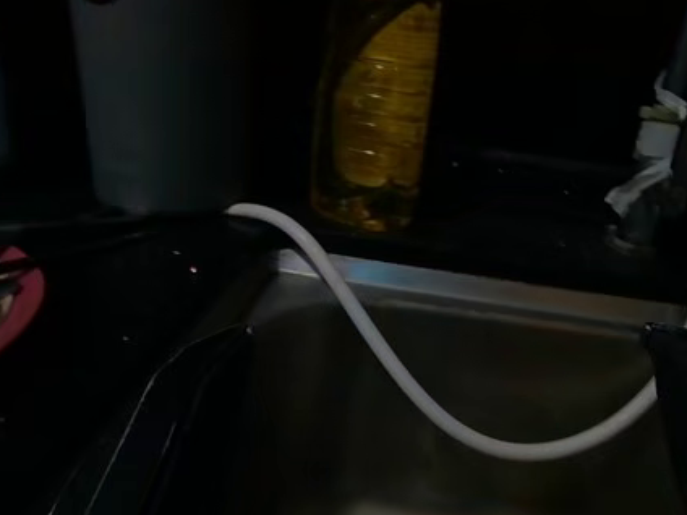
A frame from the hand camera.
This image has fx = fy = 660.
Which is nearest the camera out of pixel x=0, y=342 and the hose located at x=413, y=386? That's pixel x=0, y=342.
